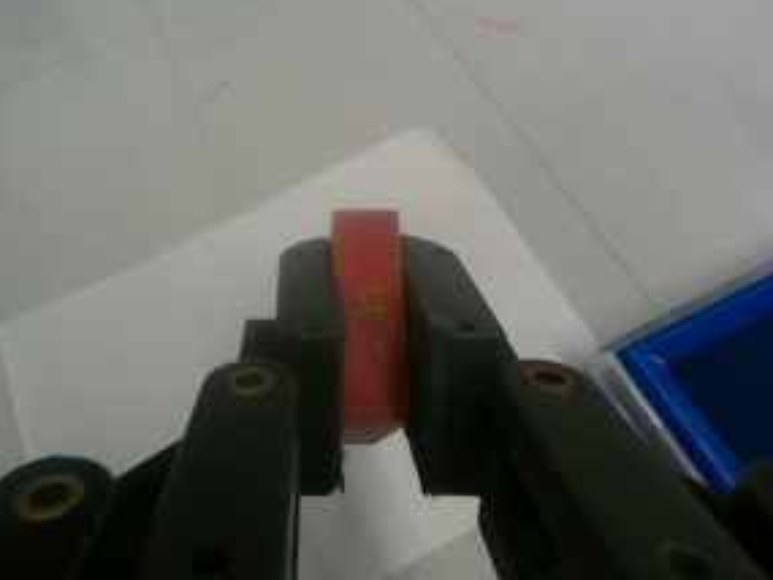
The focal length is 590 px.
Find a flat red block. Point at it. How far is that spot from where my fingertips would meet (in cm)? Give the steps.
Where the fingertips would meet: pixel (357, 288), depth ≈ 11.2 cm
Flat red block: pixel (367, 323), depth ≈ 9.1 cm
Forward = object depth - fingertip depth = 9.1 - 11.2 = -2.1 cm
Right of the fingertips ≈ 0.0 cm
Down from the fingertips ≈ 0.4 cm
Total distance = √(forward² + right² + down²) = √((-2.1)² + 0.0² + 0.4²) = 2.1 cm
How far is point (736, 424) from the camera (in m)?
0.129
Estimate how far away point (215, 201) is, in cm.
18.6
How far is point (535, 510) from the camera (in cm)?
6.2
